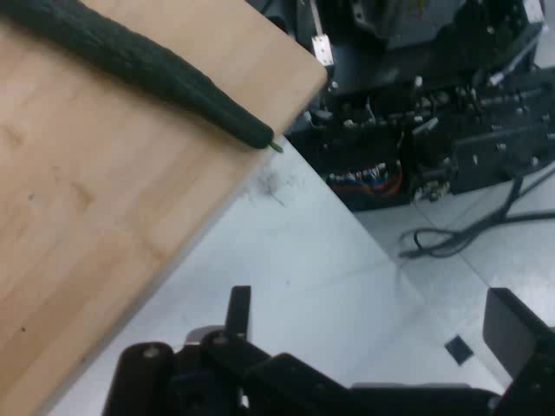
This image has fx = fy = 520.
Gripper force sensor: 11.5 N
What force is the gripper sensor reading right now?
11.5 N
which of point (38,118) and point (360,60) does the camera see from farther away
point (360,60)
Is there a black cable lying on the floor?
Yes, a black cable is lying on the floor tiles.
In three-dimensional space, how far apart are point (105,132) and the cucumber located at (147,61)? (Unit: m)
0.067
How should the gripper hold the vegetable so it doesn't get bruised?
Gently, around its middle
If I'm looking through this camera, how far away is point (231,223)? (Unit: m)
0.399
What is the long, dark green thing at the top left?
A cucumber
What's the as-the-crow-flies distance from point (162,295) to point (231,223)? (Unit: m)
0.074
